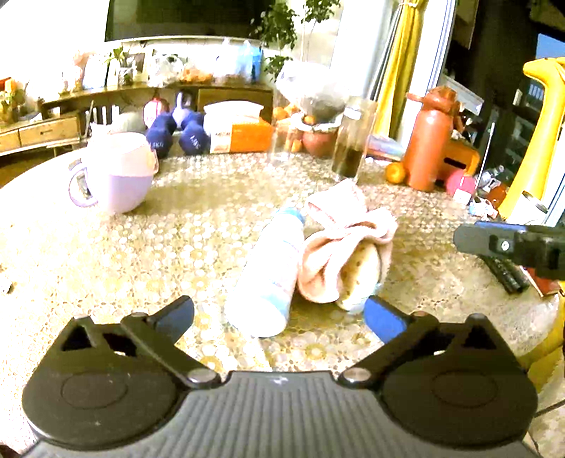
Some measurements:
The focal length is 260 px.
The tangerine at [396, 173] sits 23 inches from the camera.
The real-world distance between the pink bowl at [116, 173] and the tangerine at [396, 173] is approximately 22 inches.
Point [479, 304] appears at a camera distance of 12 inches.
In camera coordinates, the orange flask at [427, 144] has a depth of 21 inches.
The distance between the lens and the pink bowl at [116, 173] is 11 inches.
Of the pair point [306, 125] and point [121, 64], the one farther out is point [121, 64].
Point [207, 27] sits 54 inches from the camera.
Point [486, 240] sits 6 inches from the camera.
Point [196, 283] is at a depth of 11 inches.
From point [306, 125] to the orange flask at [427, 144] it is 12 inches.
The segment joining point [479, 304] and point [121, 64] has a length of 85 inches.
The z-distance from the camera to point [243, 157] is 22 inches.
